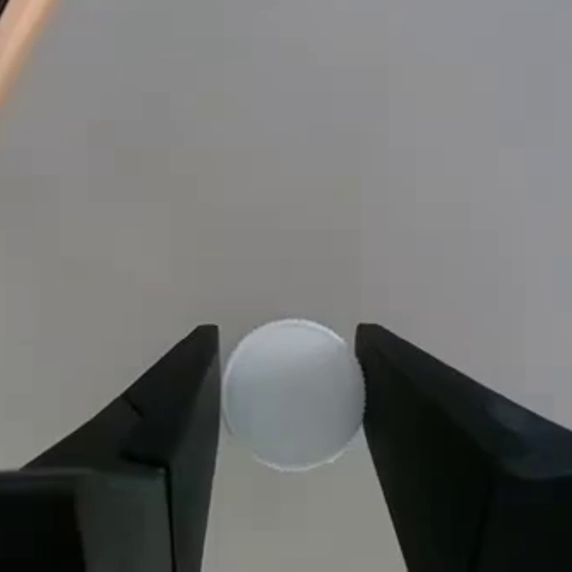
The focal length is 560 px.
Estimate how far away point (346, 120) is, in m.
0.183
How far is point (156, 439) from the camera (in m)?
0.063
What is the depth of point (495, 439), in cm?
6.4
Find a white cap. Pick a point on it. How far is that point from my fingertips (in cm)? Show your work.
Where the fingertips would meet: at (301, 357), depth ≈ 10.9 cm
White cap: at (291, 384), depth ≈ 10.0 cm
Ahead = object depth - fingertip depth = 10.0 - 10.9 = -0.9 cm
Right of the fingertips ≈ -0.3 cm
Down from the fingertips ≈ 0.3 cm
Distance = √(ahead² + right² + down²) = √((-0.9)² + (-0.3)² + 0.3²) = 1.0 cm
